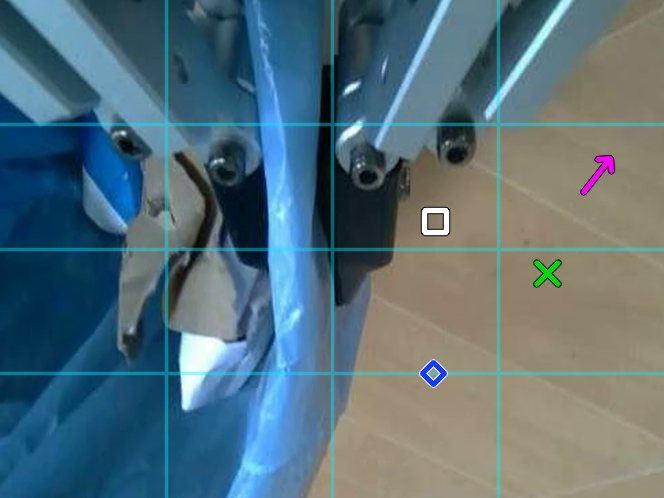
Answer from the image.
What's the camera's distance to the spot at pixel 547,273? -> 435 mm.
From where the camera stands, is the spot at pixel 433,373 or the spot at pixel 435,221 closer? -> The spot at pixel 435,221.
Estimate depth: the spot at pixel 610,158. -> 387 mm.
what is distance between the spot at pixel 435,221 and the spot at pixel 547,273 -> 123 mm.
